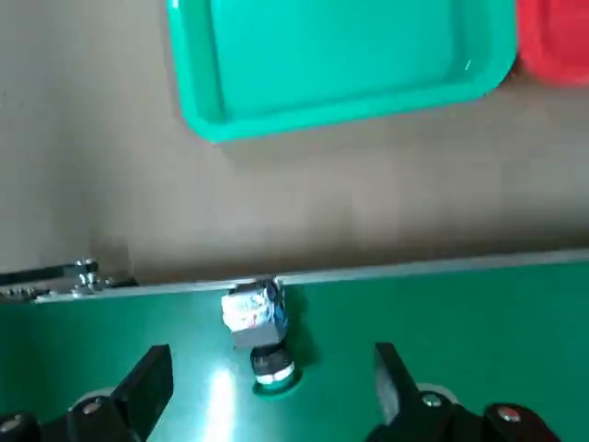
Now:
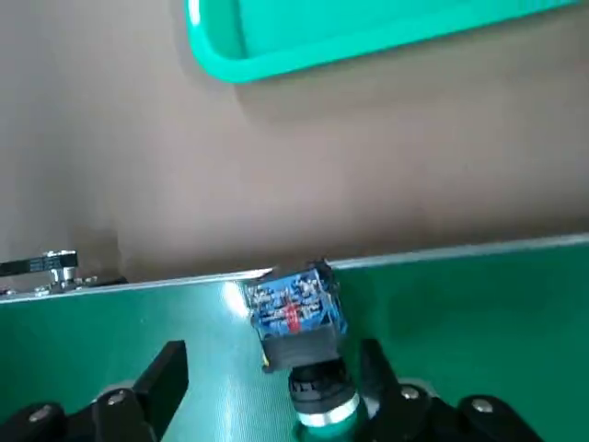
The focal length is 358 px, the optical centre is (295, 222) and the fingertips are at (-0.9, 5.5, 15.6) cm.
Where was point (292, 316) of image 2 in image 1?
[250, 317]
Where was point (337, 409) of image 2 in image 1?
[280, 372]
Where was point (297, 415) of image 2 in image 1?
[255, 376]
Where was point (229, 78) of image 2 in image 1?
[214, 139]
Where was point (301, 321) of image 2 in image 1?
[255, 321]
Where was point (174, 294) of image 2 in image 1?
[172, 298]
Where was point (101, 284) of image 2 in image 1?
[118, 286]
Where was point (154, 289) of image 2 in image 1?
[157, 295]
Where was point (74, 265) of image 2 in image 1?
[95, 270]
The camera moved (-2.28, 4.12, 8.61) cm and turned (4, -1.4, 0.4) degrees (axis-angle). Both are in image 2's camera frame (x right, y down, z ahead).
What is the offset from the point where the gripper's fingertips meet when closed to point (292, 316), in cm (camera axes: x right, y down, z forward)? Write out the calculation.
In image 1: (250, 317)
Lens distortion: small
Without the rotation = (250, 317) rotated by (-4, 1.4, -0.4) degrees = (259, 344)
Parallax in x = 259 − 292 = -33 px
Pixels from centre = 259 − 295 = -36 px
Depth = (focal length × move right − pixels from centre × move ahead) ÷ parallax = (358 × (-2.28) − (-36) × 8.61) ÷ (-33) = (-816.24 − (-309.96)) ÷ (-33) = -506.28 ÷ (-33) = 15.3 cm
Right of the camera = (x − centre x) × depth ÷ focal length = (292 − 295) × 15.3 ÷ 358 = -0.1 cm
Down from the camera = (y − centre y) × depth ÷ focal length = (316 − 222) × 15.3 ÷ 358 = 4.0 cm
Offset = (right, down, depth) − fingertips = (-0.1, 4.0, 15.3) − (-0.9, 5.5, 15.6) = (0.8, -1.5, -0.3) cm
Between the fingers? maybe
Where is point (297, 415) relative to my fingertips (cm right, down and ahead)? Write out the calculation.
In image 1: (255, 376)
Lens distortion: small
Without the rotation = (255, 376) rotated by (-4, 1.4, -0.4) degrees = (264, 406)
Parallax in x = 264 − 297 = -33 px
Pixels from centre = 264 − 295 = -31 px
Depth = (focal length × move right − pixels from centre × move ahead) ÷ parallax = (358 × (-2.28) − (-31) × 8.61) ÷ (-33) = (-816.24 − (-266.91)) ÷ (-33) = -549.33 ÷ (-33) = 16.6 cm
Right of the camera = (x − centre x) × depth ÷ focal length = (297 − 295) × 16.6 ÷ 358 = 0.1 cm
Down from the camera = (y − centre y) × depth ÷ focal length = (415 − 222) × 16.6 ÷ 358 = 8.9 cm
Offset = (right, down, depth) − fingertips = (0.1, 8.9, 16.6) − (-0.9, 5.5, 15.6) = (1.0, 3.4, 1.0) cm
Between the fingers? no
